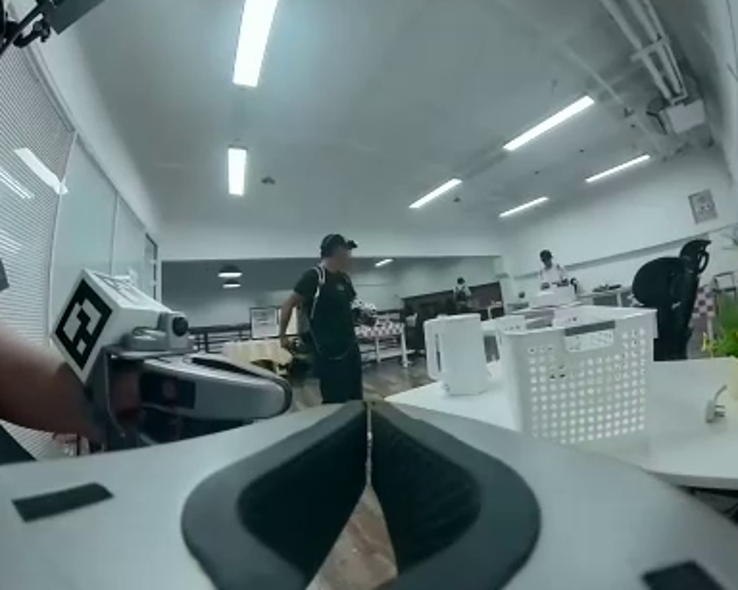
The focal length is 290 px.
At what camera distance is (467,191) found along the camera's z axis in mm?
5951

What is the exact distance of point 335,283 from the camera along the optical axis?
2033 millimetres

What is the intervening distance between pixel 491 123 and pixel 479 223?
2.625 meters

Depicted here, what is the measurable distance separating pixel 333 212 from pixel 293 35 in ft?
11.414

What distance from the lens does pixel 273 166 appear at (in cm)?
456.3

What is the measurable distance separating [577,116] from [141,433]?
5353 millimetres

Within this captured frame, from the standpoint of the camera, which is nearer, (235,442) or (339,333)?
(235,442)

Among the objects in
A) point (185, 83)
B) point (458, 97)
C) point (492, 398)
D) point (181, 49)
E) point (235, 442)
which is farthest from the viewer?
point (458, 97)

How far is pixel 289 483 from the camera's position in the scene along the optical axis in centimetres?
7.2

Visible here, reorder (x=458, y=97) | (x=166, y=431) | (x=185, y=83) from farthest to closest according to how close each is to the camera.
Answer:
1. (x=458, y=97)
2. (x=185, y=83)
3. (x=166, y=431)

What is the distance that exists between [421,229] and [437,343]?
17.437ft

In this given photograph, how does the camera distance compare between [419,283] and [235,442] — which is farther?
[419,283]

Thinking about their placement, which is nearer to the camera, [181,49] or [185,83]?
[181,49]

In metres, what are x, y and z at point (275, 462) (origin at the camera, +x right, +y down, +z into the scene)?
(-0.024, 0.044, 0.069)

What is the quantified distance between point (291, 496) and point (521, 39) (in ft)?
12.820

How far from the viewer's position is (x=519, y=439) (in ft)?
0.248

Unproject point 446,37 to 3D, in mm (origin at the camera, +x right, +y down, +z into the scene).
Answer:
(826, -2653, 2273)

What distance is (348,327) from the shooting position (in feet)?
6.775

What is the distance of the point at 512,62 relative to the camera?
8.435 ft

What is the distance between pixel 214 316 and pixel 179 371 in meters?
5.846

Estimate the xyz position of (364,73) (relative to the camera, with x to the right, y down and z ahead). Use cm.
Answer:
(-5.6, -253.5, 277.3)

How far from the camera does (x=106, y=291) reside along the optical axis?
0.176 metres

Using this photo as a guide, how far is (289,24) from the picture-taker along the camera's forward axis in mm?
1981
